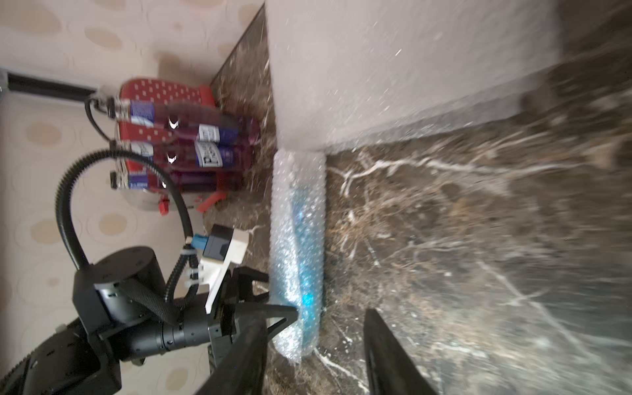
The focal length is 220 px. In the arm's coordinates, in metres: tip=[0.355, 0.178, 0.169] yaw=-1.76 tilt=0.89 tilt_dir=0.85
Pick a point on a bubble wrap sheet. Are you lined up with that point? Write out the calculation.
Bubble wrap sheet: at (297, 218)
Where the gripper would land if it went straight down: (442, 249)
Error right in the image ≈ -0.150 m
Error up in the image ≈ 0.013 m
Image right, in the arm's axes = (cos(yaw), sin(yaw)) = (cos(-1.76), sin(-1.76)) = (-0.188, -0.982)
Image up, in the arm's axes = (-sin(yaw), cos(yaw)) = (0.982, -0.188)
Move = error right × image right + error up × image up = -0.150 × (-0.188, -0.982) + 0.013 × (0.982, -0.188) = (0.041, 0.145) m
Goal = tip + move = (0.355, 0.178) + (0.041, 0.145) = (0.396, 0.323) m
Distance to move = √(0.041² + 0.145²) = 0.151 m
Lined up (within 0.02 m)? 0.151 ≥ 0.02, so no
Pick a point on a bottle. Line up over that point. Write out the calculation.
Bottle: at (196, 122)
Where the gripper would land if it went straight down: (442, 249)
Error right in the image ≈ -0.322 m
Error up in the image ≈ 0.142 m
Image right, in the arm's axes = (cos(yaw), sin(yaw)) = (cos(-1.76), sin(-1.76)) = (-0.188, -0.982)
Image up, in the arm's axes = (-sin(yaw), cos(yaw)) = (0.982, -0.188)
Move = error right × image right + error up × image up = -0.322 × (-0.188, -0.982) + 0.142 × (0.982, -0.188) = (0.200, 0.290) m
Goal = tip + move = (0.355, 0.178) + (0.200, 0.290) = (0.555, 0.468) m
Distance to move = √(0.200² + 0.290²) = 0.352 m
Lined up to begin with (within 0.02 m)? 0.352 ≥ 0.02, so no
